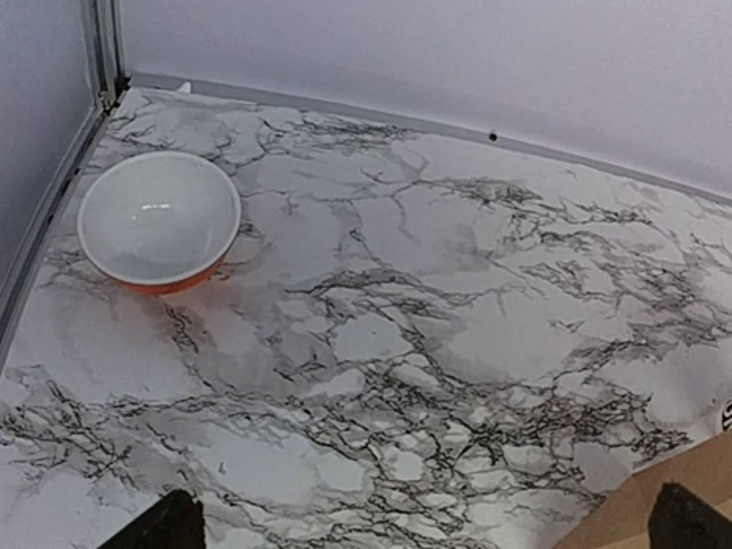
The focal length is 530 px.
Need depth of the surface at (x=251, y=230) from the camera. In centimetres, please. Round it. 42 centimetres
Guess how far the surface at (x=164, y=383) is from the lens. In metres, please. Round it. 0.34 metres
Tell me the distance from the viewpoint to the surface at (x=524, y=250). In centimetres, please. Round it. 47 centimetres
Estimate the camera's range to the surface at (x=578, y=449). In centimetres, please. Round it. 37 centimetres
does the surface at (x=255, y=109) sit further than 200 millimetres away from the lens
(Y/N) Y
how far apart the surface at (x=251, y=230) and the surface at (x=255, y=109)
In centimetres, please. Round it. 15 centimetres
